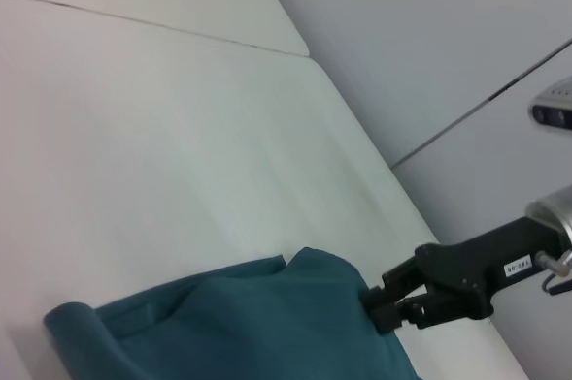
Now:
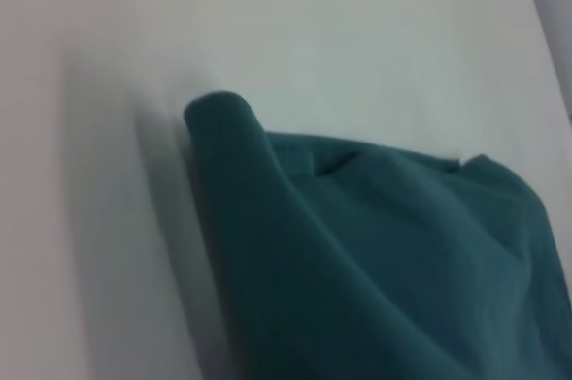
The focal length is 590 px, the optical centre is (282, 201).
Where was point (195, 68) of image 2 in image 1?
[48, 279]
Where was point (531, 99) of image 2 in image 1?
[348, 170]
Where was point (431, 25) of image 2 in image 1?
[239, 155]
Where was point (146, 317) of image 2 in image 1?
out of view
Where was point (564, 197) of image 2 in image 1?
[397, 237]
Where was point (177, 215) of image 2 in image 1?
out of view
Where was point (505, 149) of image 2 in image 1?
[329, 223]
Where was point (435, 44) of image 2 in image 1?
[246, 167]
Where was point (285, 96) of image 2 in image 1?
[123, 267]
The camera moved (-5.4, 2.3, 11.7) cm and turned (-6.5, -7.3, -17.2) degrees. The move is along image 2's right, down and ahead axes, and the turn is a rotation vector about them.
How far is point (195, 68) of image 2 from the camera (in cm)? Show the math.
Same point in image 1: (48, 279)
Lens distortion: small
Corrected for the turn = (48, 279) rotated by (6.5, 7.3, 17.2) degrees = (129, 152)
Disparity in y = 152 − 68 = 84 px
Pixels from centre = 152 − 201 = -49 px
Depth = (focal length × move down − pixels from centre × move ahead) ÷ disparity = (590 × 2.3 − (-49) × 11.7) ÷ 84 = (1357 − (-573.3)) ÷ 84 = 1930.3 ÷ 84 = 23.0 cm
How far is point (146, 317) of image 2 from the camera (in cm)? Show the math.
Same point in image 1: out of view, so can't triangulate
Depth by eye ≈ 17.7 cm
